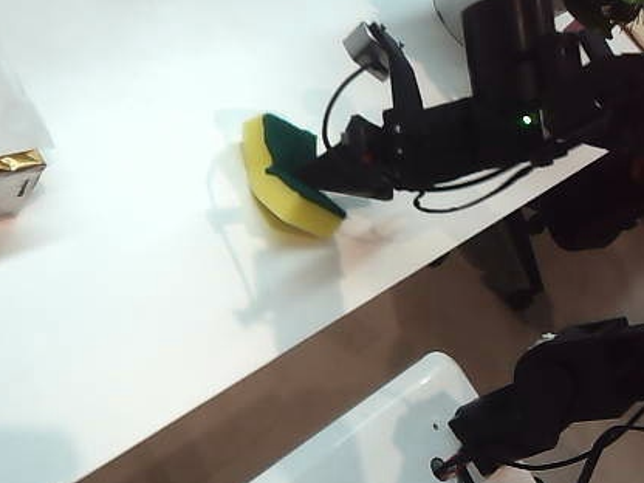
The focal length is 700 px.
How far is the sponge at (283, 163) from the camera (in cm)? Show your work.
Physical size: about 10.3 cm
Opposite edges: (264, 115), (311, 234)
Size in pixels = sqrt((311 - 264)^2 + (234 - 115)^2) = 128 px
Distance = focal length * physical size / size in pixels = 700 * 10.3 / 128 = 56.3 cm
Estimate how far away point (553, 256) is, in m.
2.294
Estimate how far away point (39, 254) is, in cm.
44.6
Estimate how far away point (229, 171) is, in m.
0.575
